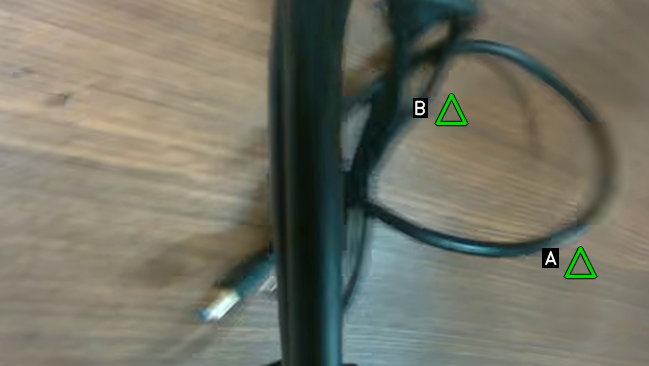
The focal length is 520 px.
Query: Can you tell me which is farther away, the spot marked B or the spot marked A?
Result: the spot marked A
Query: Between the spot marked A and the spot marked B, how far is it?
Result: 0.160 m
